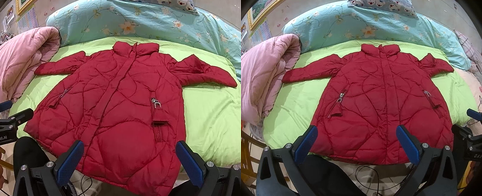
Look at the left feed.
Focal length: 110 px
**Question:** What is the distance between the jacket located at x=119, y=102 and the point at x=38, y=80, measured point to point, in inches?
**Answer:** Just about 25.4 inches.

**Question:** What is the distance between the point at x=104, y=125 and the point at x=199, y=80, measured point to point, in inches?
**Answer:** Just about 13.2 inches.

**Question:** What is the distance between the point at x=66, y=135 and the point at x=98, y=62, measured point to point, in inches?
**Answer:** Just about 13.8 inches.

